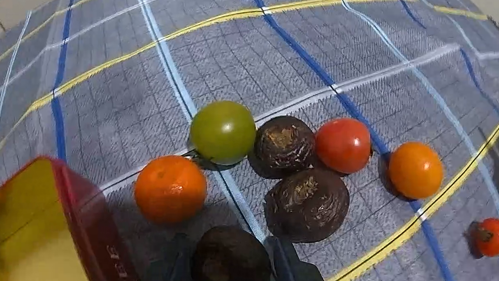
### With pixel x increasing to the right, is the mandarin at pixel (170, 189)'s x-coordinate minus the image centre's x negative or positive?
negative

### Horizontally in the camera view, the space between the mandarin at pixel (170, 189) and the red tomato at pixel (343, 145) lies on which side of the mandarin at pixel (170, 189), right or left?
right

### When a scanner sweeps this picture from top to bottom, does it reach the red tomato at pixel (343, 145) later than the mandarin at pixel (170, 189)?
no

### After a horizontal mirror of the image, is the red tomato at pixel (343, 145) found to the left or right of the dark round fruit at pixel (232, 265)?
left

